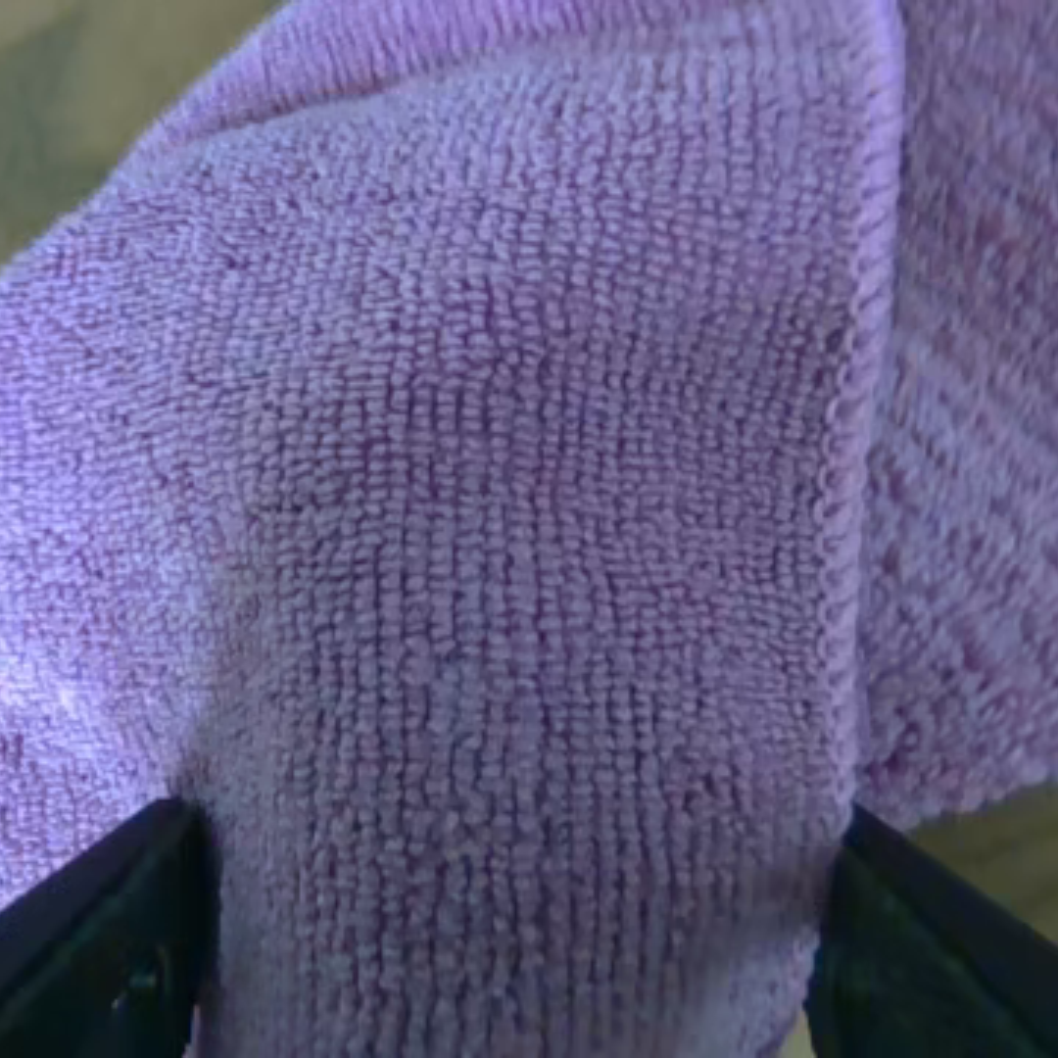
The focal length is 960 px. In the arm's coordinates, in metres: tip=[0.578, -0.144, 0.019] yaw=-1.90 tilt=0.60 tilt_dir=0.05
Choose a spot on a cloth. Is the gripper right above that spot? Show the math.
Cloth: pixel (665, 415)
Spot straight below the gripper: (482, 874)
Gap right in the picture ≈ 0.019 m
Gap up in the picture ≈ 0.043 m
Picture right, in the arm's axes = (cos(yaw), sin(yaw)) = (cos(-1.90), sin(-1.90)) = (-0.323, -0.946)
Picture up, in the arm's axes = (-sin(yaw), cos(yaw)) = (0.946, -0.323)
Move = gap right × picture right + gap up × picture up = 0.019 × (-0.323, -0.946) + 0.043 × (0.946, -0.323) = (0.035, -0.032) m
New position = tip + move = (0.578, -0.144) + (0.035, -0.032) = (0.613, -0.176) m
Distance to move = √(0.035² + (-0.032)²) = 0.047 m
Lined up (within 0.02 m)? 0.047 ≥ 0.02, so no
